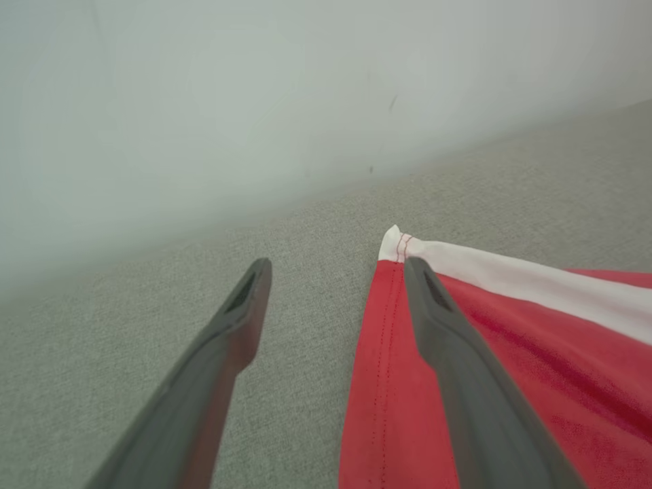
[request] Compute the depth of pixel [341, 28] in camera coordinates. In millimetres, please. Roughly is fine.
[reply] 337 millimetres
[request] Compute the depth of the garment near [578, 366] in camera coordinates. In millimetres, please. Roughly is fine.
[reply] 153 millimetres
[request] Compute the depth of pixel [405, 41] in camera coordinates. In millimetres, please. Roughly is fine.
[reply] 368 millimetres
